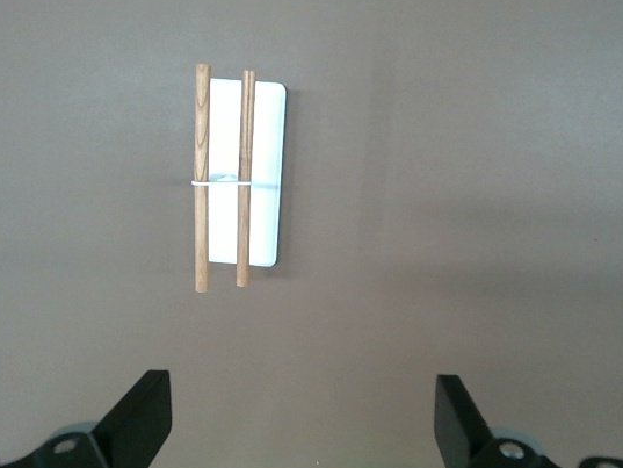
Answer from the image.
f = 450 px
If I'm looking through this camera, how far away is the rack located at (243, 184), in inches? Approx. 19.5 inches
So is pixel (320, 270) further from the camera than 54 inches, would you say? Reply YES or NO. NO
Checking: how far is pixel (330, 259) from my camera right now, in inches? Approx. 24.2 inches
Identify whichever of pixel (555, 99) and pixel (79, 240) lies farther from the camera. Pixel (79, 240)
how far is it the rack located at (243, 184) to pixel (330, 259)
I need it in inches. Approx. 7.1 inches
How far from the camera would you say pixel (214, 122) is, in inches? Approx. 23.0 inches
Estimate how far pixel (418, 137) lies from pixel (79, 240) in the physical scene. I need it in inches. Approx. 19.1 inches
